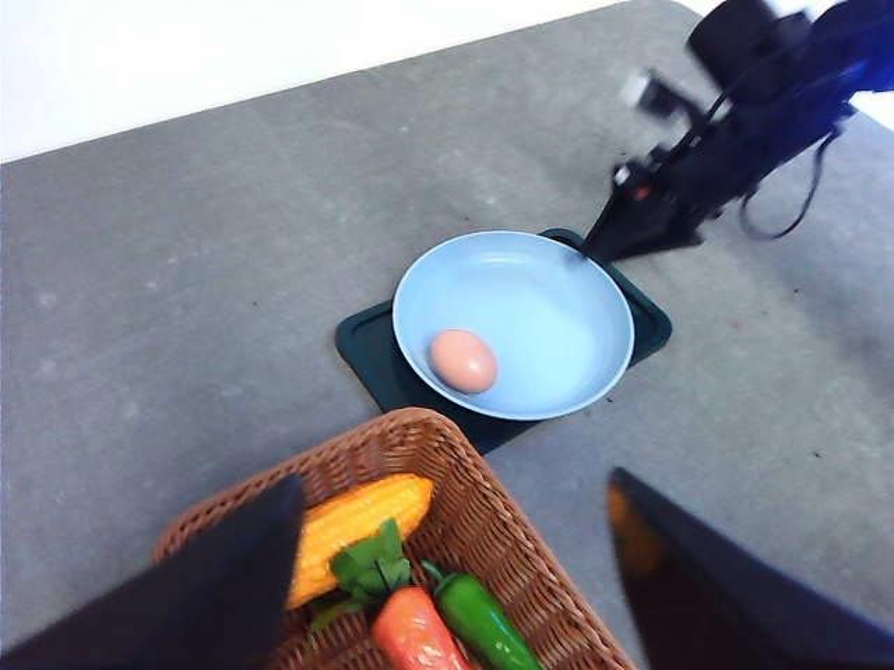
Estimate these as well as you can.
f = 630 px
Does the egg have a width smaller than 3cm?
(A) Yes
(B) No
B
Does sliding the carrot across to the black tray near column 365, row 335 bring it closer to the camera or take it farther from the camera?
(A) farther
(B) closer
A
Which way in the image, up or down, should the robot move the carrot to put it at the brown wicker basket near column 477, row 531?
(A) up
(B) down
A
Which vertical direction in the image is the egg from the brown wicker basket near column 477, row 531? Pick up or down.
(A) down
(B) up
B
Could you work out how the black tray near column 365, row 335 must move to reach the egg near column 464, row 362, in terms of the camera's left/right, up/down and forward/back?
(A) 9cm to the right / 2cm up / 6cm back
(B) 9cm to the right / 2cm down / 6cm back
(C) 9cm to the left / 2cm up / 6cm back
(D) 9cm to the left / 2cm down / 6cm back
B
